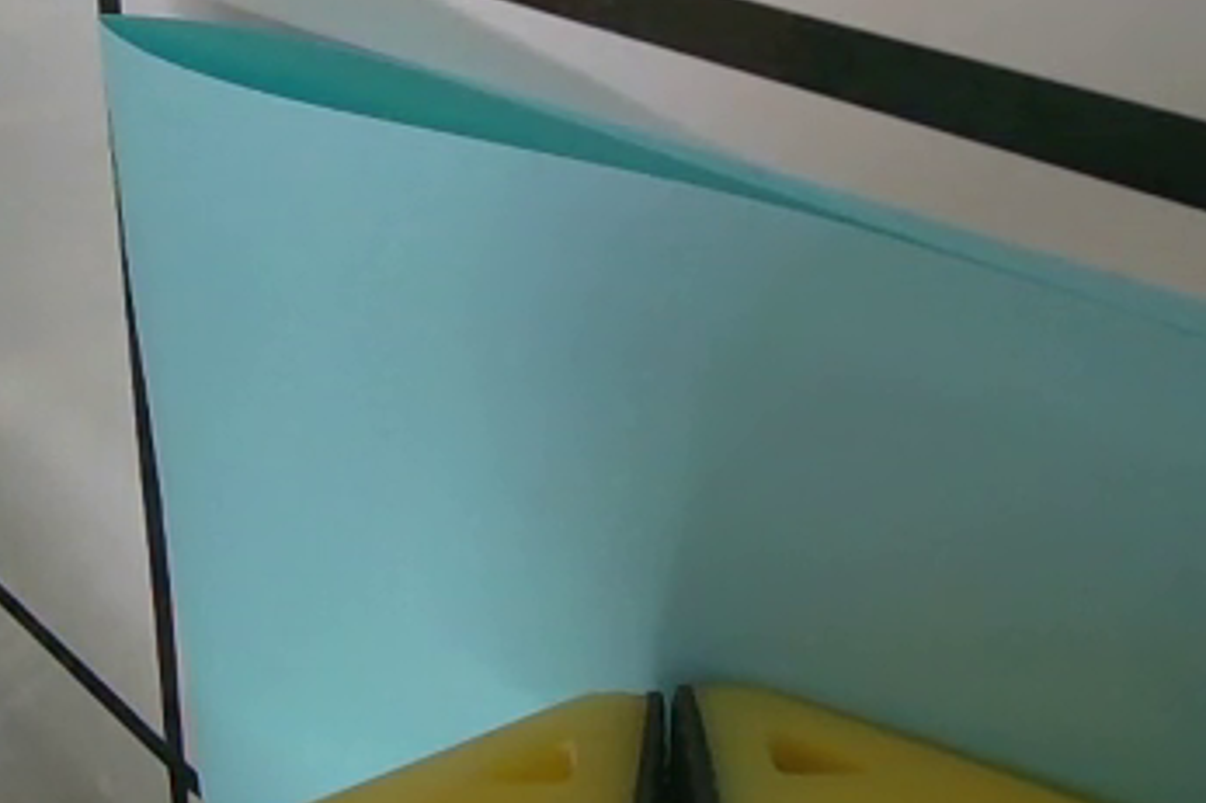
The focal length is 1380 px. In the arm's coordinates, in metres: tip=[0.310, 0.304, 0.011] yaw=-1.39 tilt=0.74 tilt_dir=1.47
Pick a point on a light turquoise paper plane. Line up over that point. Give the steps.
Light turquoise paper plane: pixel (547, 408)
Going straight down, the gripper lands at: (692, 748)
Gap right in the image ≈ -0.010 m
Gap up in the image ≈ 0.024 m
Image right, in the arm's axes = (cos(yaw), sin(yaw)) = (cos(-1.39), sin(-1.39)) = (0.180, -0.984)
Image up, in the arm's axes = (-sin(yaw), cos(yaw)) = (0.984, 0.180)
Move = gap right × image right + gap up × image up = -0.010 × (0.180, -0.984) + 0.024 × (0.984, 0.180) = (0.022, 0.014) m
Target = tip + move = (0.310, 0.304) + (0.022, 0.014) = (0.332, 0.318) m
Distance to move = √(0.022² + 0.014²) = 0.026 m
Lined up already (within 0.02 m)? 0.026 ≥ 0.02, so no
